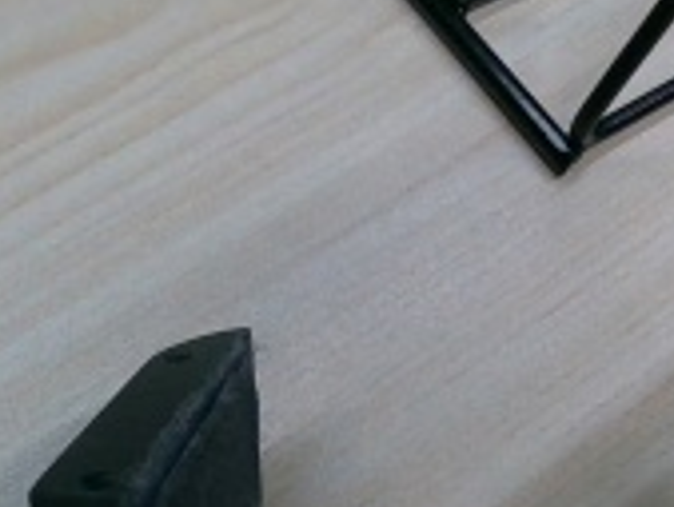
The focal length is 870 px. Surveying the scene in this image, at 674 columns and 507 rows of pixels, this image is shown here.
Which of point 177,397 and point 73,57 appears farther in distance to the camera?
point 73,57

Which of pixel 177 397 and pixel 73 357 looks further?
pixel 73 357

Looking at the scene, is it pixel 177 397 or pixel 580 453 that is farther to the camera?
pixel 580 453

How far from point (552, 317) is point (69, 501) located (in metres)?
0.079

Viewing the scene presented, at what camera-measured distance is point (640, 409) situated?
4.64 inches

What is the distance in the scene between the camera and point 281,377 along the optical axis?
121 mm

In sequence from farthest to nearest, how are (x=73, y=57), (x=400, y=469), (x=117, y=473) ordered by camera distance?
(x=73, y=57) > (x=400, y=469) > (x=117, y=473)

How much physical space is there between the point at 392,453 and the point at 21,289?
0.187 ft

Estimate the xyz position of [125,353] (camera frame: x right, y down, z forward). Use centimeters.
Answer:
(-2.9, 1.4, 12.3)

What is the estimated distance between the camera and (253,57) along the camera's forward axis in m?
0.146

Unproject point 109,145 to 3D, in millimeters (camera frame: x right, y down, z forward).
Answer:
(-34, -16, 139)

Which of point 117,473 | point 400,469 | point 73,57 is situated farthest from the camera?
point 73,57

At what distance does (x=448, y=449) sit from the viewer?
0.116 m

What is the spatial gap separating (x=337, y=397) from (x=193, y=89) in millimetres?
56

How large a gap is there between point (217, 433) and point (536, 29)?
0.101 metres

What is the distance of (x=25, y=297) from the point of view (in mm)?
127

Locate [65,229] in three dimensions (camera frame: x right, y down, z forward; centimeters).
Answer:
(-3.9, -0.3, 13.2)

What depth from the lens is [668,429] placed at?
0.381 feet

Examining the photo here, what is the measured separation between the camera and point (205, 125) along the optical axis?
0.460 feet

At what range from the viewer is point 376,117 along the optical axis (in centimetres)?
14.1

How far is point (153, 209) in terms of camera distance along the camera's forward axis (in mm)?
134
